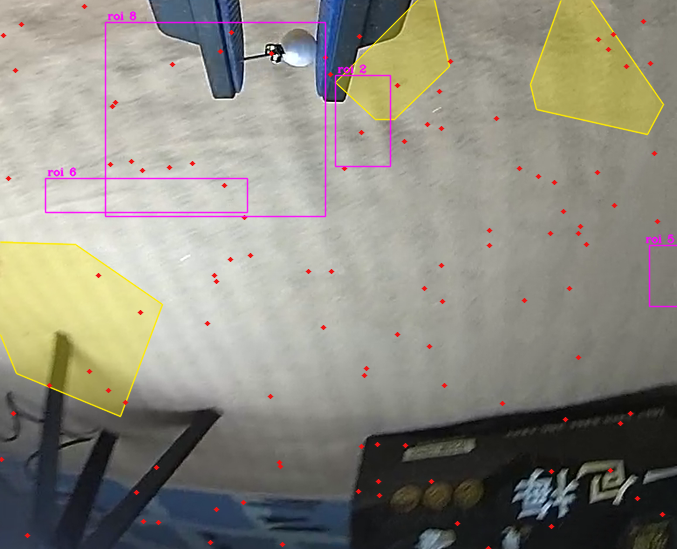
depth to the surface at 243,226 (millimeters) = 243
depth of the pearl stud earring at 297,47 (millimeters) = 113
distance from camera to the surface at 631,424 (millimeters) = 295
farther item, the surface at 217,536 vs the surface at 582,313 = surface at 217,536
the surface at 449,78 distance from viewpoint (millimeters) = 184
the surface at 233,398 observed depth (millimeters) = 350
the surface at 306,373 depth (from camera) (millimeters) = 320
